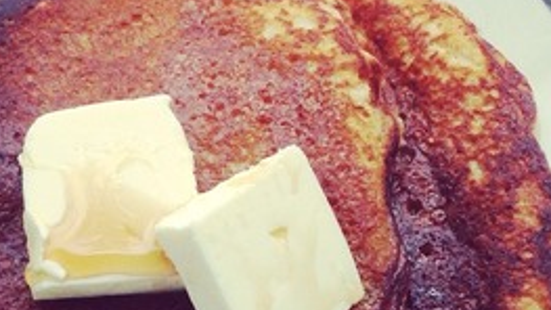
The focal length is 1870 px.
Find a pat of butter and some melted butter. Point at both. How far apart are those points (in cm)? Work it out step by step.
Pat of butter: pixel (262, 264), depth: about 44.0 cm
Melted butter: pixel (103, 195), depth: about 44.4 cm
Offset across the image: about 4.1 cm
Depth offset = 44.4 - 44.0 = 0.4 cm
Distance = sqrt(offset across the image^2 + depth offset^2) = sqrt(4.1^2 + 0.4^2) = 4.1 cm
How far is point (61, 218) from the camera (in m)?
0.44
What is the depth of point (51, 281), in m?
0.44
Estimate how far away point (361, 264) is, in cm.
46.8
